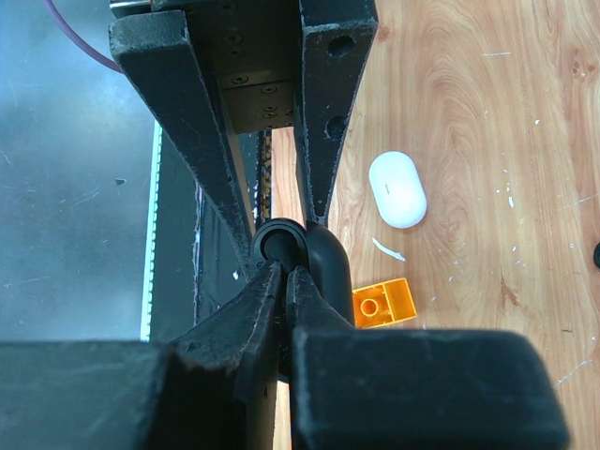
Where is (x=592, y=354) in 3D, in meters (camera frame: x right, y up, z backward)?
(0.214, -0.095, -0.290)

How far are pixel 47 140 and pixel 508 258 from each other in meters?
0.538

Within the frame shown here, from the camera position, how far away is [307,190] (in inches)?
6.10

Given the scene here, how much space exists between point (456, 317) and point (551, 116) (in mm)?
181

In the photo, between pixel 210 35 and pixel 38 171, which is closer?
pixel 210 35

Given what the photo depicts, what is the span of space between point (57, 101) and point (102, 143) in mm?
105

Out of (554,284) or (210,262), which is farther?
(210,262)

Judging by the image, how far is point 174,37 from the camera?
102 mm

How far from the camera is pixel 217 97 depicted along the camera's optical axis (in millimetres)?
135

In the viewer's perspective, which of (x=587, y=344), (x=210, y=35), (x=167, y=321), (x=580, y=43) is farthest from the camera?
(x=167, y=321)

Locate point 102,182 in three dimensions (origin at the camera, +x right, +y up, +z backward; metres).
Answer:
(-0.229, 0.049, -0.465)

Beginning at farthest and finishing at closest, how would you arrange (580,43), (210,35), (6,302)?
(6,302) → (580,43) → (210,35)

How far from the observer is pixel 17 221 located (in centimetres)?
50.0

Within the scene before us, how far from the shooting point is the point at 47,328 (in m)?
0.458

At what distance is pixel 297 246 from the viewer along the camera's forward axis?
153mm

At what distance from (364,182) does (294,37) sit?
24.9 cm

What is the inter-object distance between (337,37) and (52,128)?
20.39 inches

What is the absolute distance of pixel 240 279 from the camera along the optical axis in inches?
15.39

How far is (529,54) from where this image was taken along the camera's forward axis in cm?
33.7

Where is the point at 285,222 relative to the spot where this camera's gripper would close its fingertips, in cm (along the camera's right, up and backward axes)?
(0.0, 1.8, -0.8)

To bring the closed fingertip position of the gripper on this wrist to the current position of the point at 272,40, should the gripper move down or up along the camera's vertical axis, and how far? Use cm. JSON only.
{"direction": "up", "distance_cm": 7.5}

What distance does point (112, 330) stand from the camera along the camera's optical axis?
0.429 metres

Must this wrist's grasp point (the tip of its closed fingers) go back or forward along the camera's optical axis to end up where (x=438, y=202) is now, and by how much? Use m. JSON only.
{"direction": "forward", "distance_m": 0.193}

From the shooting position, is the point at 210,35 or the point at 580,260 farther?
the point at 580,260

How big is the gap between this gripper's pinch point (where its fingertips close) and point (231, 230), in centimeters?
2.9

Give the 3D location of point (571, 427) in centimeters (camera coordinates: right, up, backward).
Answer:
(19.6, -14.6, -28.8)

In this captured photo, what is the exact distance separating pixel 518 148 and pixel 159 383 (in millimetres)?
358
